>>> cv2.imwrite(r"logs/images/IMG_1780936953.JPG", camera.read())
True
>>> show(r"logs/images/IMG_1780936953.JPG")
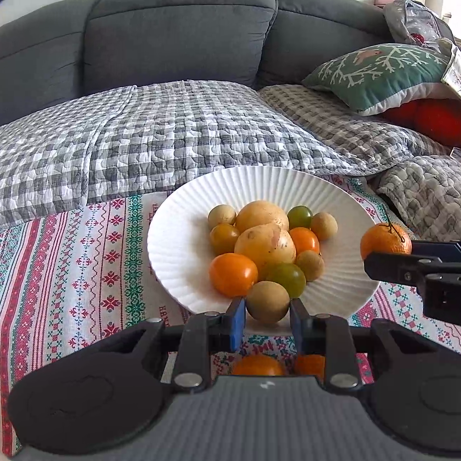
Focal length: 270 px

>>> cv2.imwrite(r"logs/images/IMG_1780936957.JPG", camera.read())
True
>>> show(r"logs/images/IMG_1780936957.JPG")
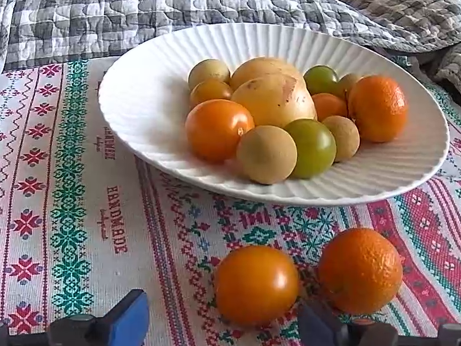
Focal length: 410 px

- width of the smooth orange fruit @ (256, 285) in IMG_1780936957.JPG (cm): 3.6
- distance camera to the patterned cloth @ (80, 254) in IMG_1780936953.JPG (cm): 22.4
